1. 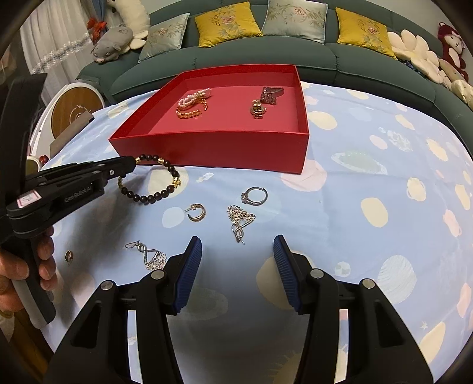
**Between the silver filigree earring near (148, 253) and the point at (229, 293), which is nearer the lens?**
The point at (229, 293)

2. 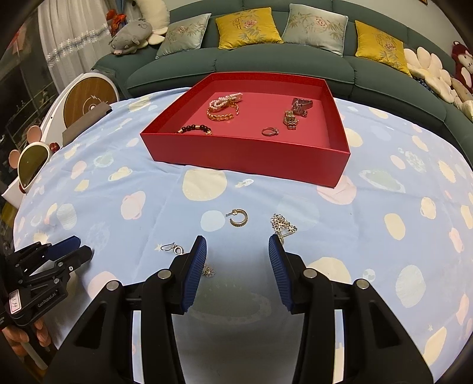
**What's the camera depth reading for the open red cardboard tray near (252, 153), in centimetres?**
17.9 cm

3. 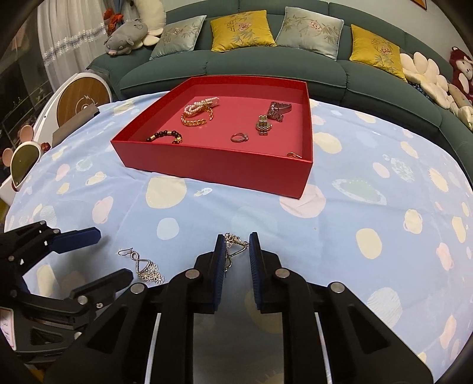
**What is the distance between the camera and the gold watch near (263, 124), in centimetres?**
25.0 cm

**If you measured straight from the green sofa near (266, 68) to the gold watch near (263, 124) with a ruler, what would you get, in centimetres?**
66.1 cm

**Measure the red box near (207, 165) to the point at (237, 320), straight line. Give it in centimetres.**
14.1 cm

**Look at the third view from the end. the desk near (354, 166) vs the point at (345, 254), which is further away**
The desk near (354, 166)

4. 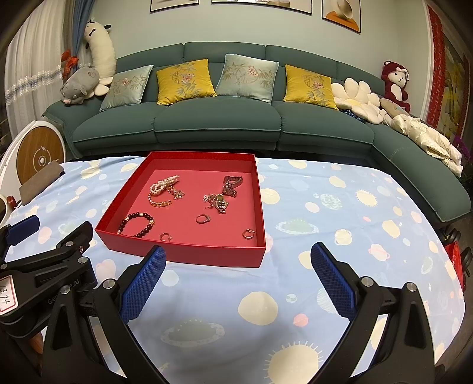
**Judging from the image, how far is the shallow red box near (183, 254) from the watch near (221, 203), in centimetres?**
12.2 cm

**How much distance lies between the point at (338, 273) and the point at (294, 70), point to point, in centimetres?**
154.9 cm

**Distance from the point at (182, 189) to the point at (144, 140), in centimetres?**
76.4 cm

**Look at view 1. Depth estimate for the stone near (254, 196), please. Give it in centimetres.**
16.9 cm

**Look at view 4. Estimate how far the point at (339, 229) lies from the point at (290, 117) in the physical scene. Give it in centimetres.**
80.7 cm

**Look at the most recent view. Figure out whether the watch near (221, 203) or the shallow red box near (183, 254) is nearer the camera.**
The shallow red box

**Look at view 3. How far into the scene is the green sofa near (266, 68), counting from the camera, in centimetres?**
69.8 cm

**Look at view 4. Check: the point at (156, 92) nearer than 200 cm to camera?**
Yes

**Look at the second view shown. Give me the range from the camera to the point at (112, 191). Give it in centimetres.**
21.6 cm

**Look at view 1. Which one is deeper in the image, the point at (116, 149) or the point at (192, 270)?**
The point at (116, 149)

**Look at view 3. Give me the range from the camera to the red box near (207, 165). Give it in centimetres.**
17.8 cm

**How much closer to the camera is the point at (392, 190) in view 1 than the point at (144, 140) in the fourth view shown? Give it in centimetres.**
78.2 cm

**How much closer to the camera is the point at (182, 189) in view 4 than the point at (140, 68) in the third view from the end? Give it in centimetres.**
57.6 cm

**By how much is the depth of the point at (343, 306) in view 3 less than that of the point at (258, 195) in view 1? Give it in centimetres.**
11.7 cm

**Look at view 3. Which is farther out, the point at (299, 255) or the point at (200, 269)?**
The point at (299, 255)

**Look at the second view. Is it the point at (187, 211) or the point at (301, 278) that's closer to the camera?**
The point at (301, 278)

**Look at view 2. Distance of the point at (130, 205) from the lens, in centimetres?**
19.6 cm

